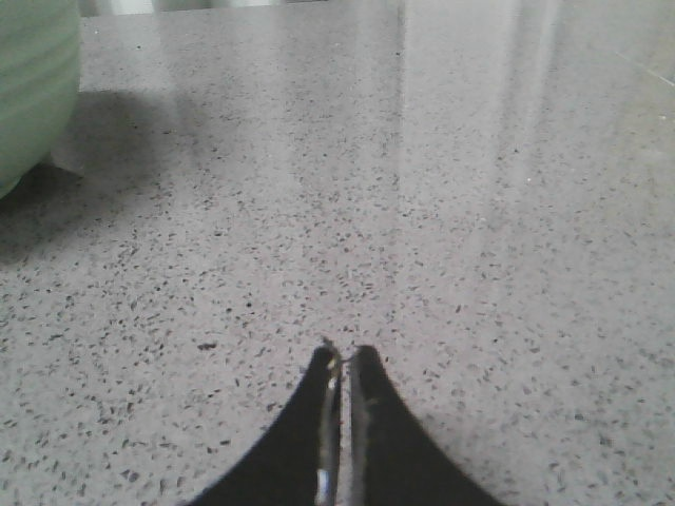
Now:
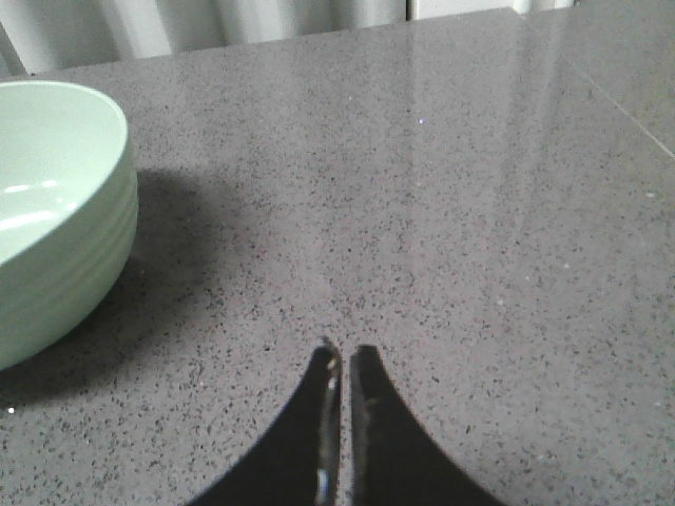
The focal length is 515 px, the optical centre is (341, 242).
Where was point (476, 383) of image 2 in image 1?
[468, 266]
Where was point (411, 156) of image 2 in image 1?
[399, 85]
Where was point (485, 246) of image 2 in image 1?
[480, 153]
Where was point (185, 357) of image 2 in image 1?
[116, 239]
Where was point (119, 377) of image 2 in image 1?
[32, 256]
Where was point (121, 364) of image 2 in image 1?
[37, 243]
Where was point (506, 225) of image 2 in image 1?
[503, 137]
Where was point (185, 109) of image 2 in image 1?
[158, 48]
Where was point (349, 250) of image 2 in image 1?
[325, 155]
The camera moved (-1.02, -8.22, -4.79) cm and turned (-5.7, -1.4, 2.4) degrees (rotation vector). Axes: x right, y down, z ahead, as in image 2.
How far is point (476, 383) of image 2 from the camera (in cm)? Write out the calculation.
Match in image 1: (468, 266)
Lens distortion: small
With the camera's turn undone = (468, 266) rotated by (5.7, 1.4, -2.4) degrees = (481, 209)
Disparity in y = 209 - 383 = -174 px
Pixels from centre = 209 - 242 = -33 px
Depth = (focal length · move down - pixels from centre · move ahead) / disparity = (515 · (-8.22) - (-33) · (-4.79)) / (-174) = (-4233.3 - 158.07) / (-174) = -4391.37 / (-174) = 25.2 cm
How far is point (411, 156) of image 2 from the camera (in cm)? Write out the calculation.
Match in image 1: (399, 85)
Lens distortion: small
With the camera's turn undone = (399, 85) rotated by (5.7, 1.4, -2.4) degrees = (406, 24)
Disparity in y = 24 - 156 = -132 px
Pixels from centre = 24 - 242 = -218 px
Depth = (focal length · move down - pixels from centre · move ahead) / disparity = (515 · (-8.22) - (-218) · (-4.79)) / (-132) = (-4233.3 - 1044.22) / (-132) = -5277.52 / (-132) = 40.0 cm
